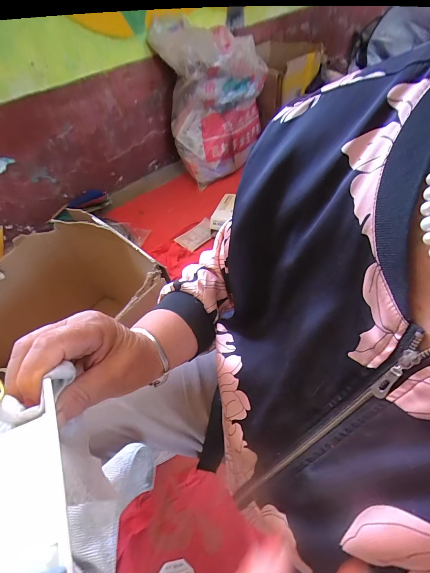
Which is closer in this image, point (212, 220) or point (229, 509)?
point (229, 509)

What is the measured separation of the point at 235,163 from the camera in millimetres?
1457

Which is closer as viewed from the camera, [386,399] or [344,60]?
[386,399]

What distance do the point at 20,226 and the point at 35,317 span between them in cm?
73.8

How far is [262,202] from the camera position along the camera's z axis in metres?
0.240

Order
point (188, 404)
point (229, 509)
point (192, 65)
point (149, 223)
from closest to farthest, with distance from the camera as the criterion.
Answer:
point (188, 404) < point (229, 509) < point (192, 65) < point (149, 223)

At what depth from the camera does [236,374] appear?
0.286m

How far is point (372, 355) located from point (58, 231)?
2.820 feet

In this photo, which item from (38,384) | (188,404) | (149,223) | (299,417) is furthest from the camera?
(149,223)

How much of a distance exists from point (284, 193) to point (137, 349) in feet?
0.548

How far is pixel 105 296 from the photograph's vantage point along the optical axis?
41.83 inches

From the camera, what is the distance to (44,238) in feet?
2.766

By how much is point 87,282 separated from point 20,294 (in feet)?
0.641

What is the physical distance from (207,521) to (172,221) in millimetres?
1168

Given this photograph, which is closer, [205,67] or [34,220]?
[205,67]

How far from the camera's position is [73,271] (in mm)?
937

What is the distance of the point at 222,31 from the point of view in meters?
1.126

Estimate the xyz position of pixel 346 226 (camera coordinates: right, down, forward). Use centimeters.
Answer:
(8.4, -3.8, 18.6)

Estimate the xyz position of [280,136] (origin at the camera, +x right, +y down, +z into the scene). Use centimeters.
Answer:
(5.2, -12.0, 23.4)

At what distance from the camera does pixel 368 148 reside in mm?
179

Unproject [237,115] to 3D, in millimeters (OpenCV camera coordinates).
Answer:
(105, -806, 1379)

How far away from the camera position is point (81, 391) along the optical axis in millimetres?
192

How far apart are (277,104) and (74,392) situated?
1750mm
